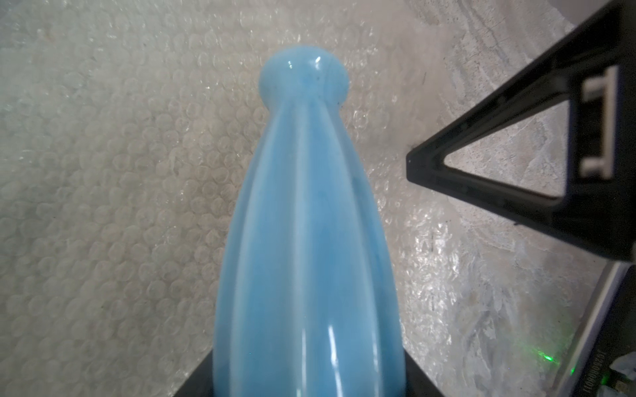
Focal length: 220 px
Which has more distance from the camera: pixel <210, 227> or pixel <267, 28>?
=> pixel <267, 28>
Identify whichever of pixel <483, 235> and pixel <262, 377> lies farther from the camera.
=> pixel <483, 235>
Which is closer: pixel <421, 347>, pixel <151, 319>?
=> pixel <151, 319>
